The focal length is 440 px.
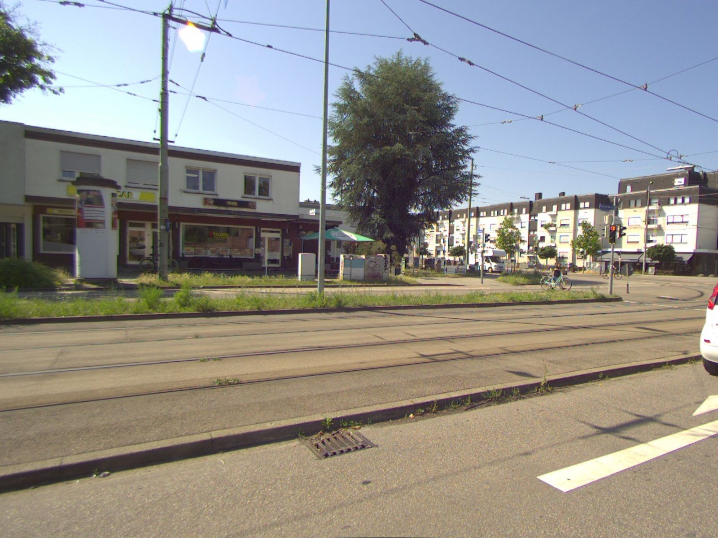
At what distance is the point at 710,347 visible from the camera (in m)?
5.87

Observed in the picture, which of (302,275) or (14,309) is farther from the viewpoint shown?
(302,275)

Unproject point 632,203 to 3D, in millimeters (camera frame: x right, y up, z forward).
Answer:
(43808, 10123, 68069)

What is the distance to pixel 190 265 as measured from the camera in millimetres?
23731

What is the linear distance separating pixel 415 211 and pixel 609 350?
33.8 m

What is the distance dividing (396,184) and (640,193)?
49380 millimetres

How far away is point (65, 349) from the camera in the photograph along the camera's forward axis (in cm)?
659

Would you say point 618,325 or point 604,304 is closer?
point 618,325

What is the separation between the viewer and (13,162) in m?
22.6

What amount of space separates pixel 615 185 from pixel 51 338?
3304 inches

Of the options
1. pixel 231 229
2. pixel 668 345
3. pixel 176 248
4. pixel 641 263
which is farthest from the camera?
pixel 641 263

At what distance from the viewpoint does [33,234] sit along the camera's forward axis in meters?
24.9

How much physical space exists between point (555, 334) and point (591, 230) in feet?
203

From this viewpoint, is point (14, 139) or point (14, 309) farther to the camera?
point (14, 139)

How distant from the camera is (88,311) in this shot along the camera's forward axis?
9319 millimetres

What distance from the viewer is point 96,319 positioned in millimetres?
9097

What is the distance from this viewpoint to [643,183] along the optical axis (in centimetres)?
6971

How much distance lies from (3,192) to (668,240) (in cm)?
7556

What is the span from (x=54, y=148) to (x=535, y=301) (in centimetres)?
2399

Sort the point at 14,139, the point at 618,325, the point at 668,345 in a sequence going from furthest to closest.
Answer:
the point at 14,139
the point at 618,325
the point at 668,345

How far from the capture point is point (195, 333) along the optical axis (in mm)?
8038

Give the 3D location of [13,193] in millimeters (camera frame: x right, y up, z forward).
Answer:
(-16701, 3523, 22676)

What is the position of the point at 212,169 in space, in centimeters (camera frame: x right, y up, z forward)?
(-867, 567, 2697)
